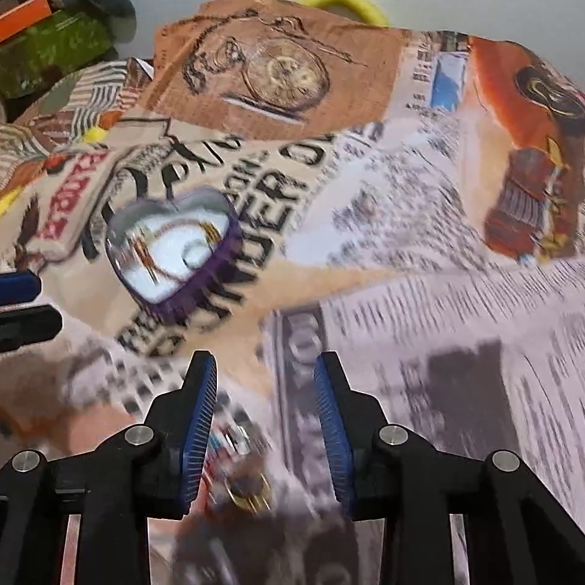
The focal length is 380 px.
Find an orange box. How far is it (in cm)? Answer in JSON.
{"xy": [32, 10], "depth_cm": 98.5}
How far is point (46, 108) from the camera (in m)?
0.928
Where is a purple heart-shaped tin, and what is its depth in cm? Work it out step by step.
Position in the image: (168, 249)
Edge pixels: (124, 284), (231, 205)
Size in the image = sqrt((231 - 124)^2 + (284 - 205)^2) = 133 px
Physical size ≈ 9.6 cm
Depth = focal length * physical size / size in the image = 380 * 9.6 / 133 = 27.4 cm
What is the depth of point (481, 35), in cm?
94.1
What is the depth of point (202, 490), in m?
0.157
